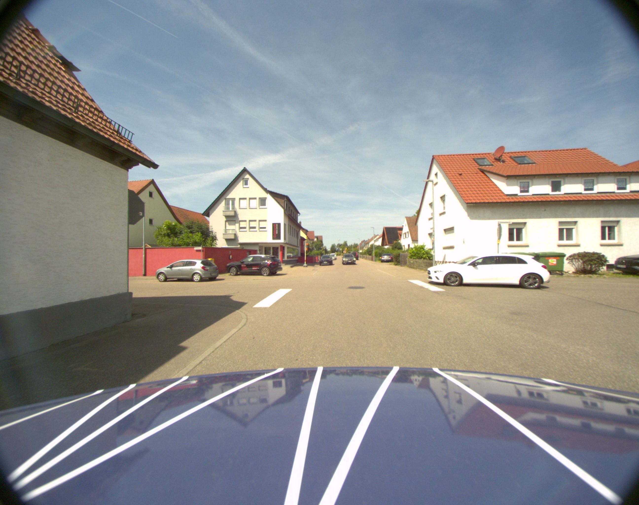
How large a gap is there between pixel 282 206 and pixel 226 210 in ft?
23.0

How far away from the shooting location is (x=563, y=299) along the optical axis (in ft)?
24.8

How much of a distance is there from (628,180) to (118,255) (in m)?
25.1

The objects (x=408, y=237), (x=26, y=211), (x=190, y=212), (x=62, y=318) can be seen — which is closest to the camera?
(x=26, y=211)

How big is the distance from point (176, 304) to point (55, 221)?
463cm

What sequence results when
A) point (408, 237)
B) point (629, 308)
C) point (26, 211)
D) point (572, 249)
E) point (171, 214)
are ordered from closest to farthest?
point (26, 211)
point (629, 308)
point (572, 249)
point (171, 214)
point (408, 237)

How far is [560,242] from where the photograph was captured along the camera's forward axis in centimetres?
1462

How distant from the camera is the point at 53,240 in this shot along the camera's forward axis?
3.81 metres

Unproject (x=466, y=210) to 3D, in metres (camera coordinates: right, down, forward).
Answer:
(9.36, -2.84, 14.41)

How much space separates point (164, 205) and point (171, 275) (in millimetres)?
16960

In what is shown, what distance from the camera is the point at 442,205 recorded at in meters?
18.2

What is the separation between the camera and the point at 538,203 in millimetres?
13468

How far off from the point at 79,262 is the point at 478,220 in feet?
58.5

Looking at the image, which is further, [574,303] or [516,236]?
[516,236]

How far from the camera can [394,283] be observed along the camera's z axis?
479 inches

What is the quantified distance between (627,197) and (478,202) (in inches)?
335

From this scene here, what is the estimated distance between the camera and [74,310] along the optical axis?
406 cm

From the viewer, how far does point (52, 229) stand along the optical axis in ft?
12.4

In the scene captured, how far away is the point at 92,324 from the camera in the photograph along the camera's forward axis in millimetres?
4324

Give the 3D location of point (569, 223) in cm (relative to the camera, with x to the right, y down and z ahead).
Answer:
(1533, -197, 1381)

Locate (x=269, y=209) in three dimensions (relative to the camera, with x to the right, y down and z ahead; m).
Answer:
(-6.21, -5.54, 27.28)

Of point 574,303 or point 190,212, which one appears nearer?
point 574,303
